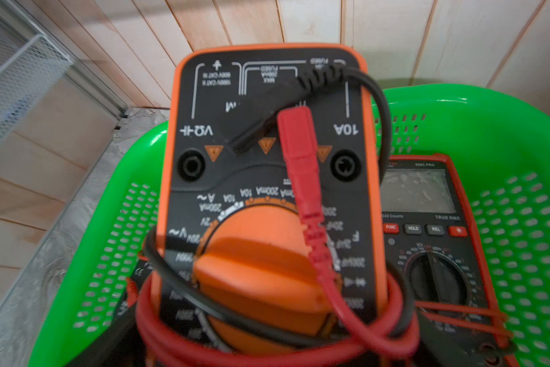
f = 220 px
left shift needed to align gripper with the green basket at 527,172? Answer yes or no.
no

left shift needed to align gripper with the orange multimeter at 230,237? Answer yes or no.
yes

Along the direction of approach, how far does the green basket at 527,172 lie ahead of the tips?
The green basket at 527,172: 73 mm.

